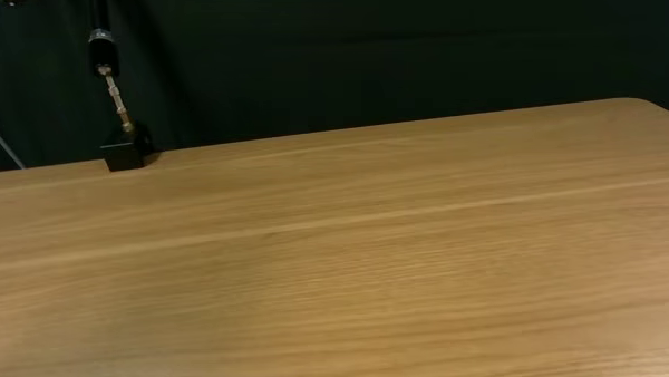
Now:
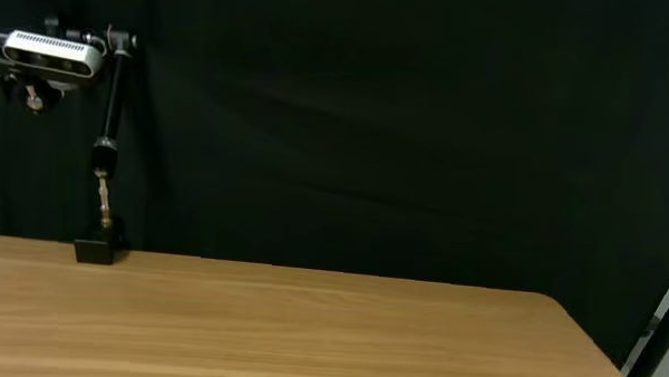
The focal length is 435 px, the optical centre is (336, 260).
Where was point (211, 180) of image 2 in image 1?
[223, 61]
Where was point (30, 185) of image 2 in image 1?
[50, 116]
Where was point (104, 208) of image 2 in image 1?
[120, 110]
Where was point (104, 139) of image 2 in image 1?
[97, 32]
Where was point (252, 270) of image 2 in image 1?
[287, 141]
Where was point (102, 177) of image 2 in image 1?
[107, 75]
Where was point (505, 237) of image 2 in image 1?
[568, 42]
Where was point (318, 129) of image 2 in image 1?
out of view
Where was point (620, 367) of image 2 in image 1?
out of view
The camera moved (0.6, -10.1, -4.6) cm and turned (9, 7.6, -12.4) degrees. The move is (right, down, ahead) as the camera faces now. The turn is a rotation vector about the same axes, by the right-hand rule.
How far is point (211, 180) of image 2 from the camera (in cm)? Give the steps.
Same point in image 1: (223, 61)
Lens distortion: small
Corrected for the turn = (223, 61) rotated by (-9, -7.6, 12.4) degrees = (206, 108)
Disparity in y = 108 - 180 = -72 px
Pixels from centre = 108 - 260 = -152 px
Depth = (focal length * move down - pixels from centre * move ahead) / disparity = (435 * (-10.1) - (-152) * (-4.6)) / (-72) = (-4393.5 - 699.2) / (-72) = -5092.7 / (-72) = 70.7 cm
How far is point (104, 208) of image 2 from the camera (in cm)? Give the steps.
Same point in image 1: (120, 110)
Lens distortion: small
Corrected for the turn = (120, 110) rotated by (-9, -7.6, 12.4) degrees = (88, 126)
Disparity in y = 126 - 208 = -82 px
Pixels from centre = 126 - 260 = -134 px
Depth = (focal length * move down - pixels from centre * move ahead) / disparity = (435 * (-10.1) - (-134) * (-4.6)) / (-82) = (-4393.5 - 616.4) / (-82) = -5009.9 / (-82) = 61.1 cm
